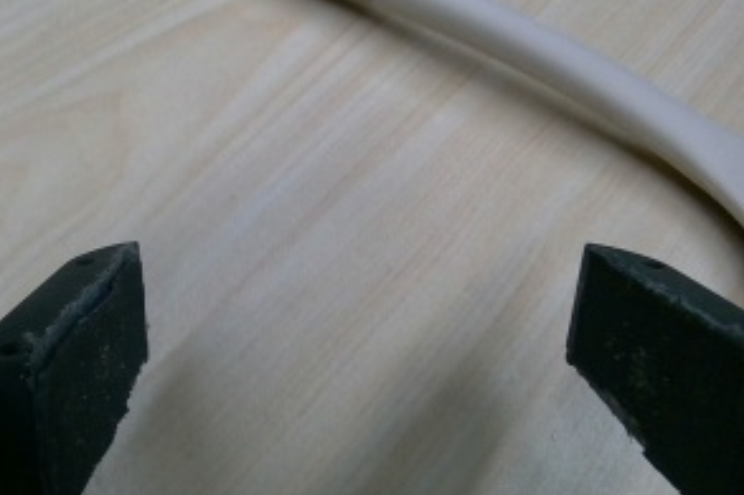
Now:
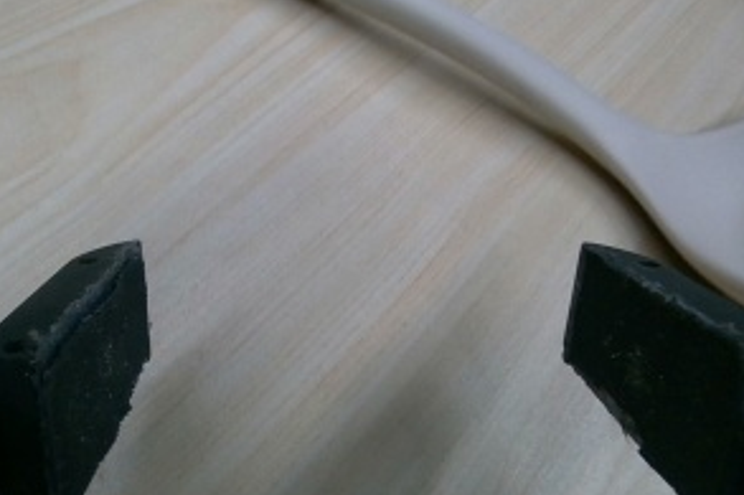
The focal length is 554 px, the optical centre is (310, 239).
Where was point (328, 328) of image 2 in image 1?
[404, 380]
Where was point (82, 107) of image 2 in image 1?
[126, 143]
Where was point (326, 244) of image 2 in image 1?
[394, 285]
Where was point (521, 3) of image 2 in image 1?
[586, 2]
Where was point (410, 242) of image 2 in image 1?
[485, 278]
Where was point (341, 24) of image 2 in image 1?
[393, 36]
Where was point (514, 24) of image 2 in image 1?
[580, 25]
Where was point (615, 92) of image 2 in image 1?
[699, 96]
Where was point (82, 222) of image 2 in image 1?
hidden
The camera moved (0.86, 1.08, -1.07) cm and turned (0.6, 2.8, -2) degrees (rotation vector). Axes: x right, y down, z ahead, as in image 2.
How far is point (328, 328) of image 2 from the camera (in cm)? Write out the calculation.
Match in image 1: (404, 380)
Lens distortion: small
Corrected for the turn = (404, 380) rotated by (-0.6, -2.8, 2) degrees = (372, 388)
Disparity in y = 388 − 328 = 60 px
Pixels from centre = 388 − 239 = 149 px
Depth = (focal length × move down − pixels from centre × move ahead) / disparity = (554 × 1.08 − 149 × (-1.07)) / 60 = (598.32 − (-159.43)) / 60 = 757.75 / 60 = 12.6 cm
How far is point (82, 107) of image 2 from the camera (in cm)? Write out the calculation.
Match in image 1: (126, 143)
Lens distortion: small
Corrected for the turn = (126, 143) rotated by (-0.6, -2.8, 2) degrees = (99, 140)
Disparity in y = 140 − 107 = 33 px
Pixels from centre = 140 − 239 = -99 px
Depth = (focal length × move down − pixels from centre × move ahead) / disparity = (554 × 1.08 − (-99) × (-1.07)) / 33 = (598.32 − 105.93) / 33 = 492.39 / 33 = 14.9 cm
